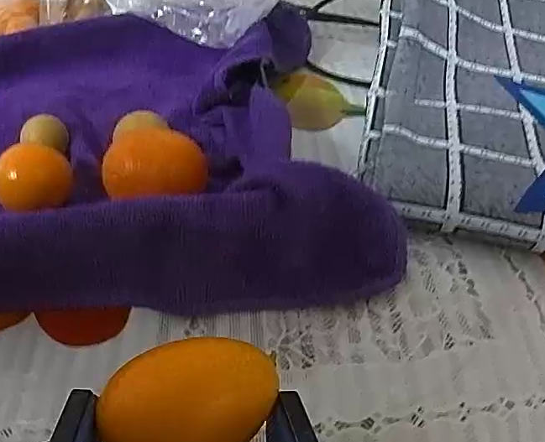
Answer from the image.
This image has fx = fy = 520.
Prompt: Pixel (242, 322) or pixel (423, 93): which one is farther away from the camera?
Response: Pixel (423, 93).

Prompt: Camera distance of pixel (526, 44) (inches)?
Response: 10.8 inches.

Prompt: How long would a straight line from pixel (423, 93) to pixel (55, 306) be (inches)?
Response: 7.8 inches.

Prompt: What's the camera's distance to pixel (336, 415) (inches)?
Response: 5.7 inches.

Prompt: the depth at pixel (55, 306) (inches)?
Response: 6.8 inches.

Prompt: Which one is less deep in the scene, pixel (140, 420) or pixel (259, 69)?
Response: Pixel (140, 420).

